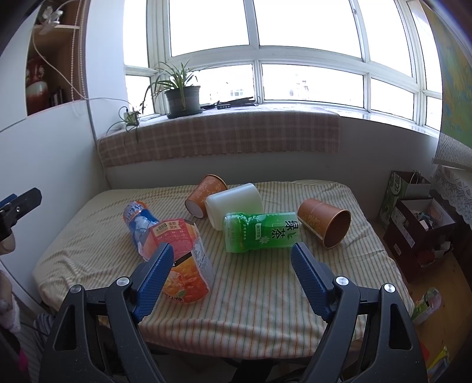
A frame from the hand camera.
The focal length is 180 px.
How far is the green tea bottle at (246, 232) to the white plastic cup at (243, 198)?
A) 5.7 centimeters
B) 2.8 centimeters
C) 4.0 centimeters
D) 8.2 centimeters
D
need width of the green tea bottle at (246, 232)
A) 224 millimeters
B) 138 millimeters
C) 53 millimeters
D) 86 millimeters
C
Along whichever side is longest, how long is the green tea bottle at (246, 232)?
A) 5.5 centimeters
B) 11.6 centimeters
B
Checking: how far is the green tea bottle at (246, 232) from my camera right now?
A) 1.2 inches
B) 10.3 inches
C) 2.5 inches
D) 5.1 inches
B
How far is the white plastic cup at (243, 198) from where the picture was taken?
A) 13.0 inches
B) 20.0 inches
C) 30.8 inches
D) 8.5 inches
A
